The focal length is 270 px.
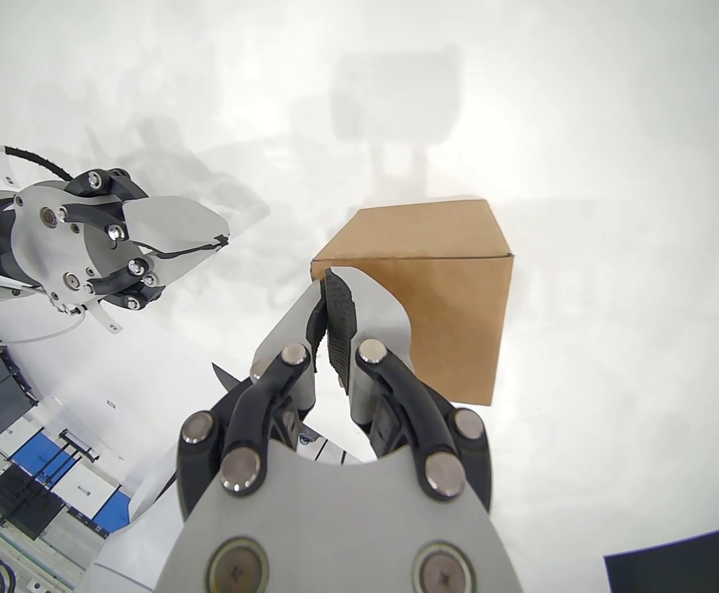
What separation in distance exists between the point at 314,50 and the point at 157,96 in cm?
13.0

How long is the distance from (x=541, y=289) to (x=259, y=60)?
23.3 cm

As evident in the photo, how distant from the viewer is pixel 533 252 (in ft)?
0.548

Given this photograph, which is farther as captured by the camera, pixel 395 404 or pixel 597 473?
pixel 597 473

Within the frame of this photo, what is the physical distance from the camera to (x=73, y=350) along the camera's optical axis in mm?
2091

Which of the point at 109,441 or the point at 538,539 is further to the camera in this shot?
the point at 109,441

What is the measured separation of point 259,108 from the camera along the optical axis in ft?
0.568

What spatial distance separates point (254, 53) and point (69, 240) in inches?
6.13

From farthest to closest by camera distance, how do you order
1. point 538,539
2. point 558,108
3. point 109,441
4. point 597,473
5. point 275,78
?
1. point 109,441
2. point 538,539
3. point 597,473
4. point 275,78
5. point 558,108

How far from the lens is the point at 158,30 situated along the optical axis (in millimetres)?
164

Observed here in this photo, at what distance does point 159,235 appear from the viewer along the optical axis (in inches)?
5.41

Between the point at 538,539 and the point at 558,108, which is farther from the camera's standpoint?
the point at 538,539

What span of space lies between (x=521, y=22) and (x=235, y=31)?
0.159m

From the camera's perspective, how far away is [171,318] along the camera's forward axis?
1.059 ft

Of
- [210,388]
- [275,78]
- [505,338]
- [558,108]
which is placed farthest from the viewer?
[210,388]

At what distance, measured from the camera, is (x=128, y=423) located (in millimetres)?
2515

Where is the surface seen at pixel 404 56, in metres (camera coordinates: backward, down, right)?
(-0.138, -0.119, 0.027)

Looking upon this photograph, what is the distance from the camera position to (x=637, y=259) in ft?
0.487

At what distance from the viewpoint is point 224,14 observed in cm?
15.1

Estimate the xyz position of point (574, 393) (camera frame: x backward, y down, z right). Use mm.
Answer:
(-207, 93, 182)

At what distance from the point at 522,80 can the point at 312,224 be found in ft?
0.496

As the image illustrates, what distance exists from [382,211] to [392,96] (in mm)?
65

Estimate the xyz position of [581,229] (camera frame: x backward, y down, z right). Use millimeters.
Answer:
(-152, -30, 135)
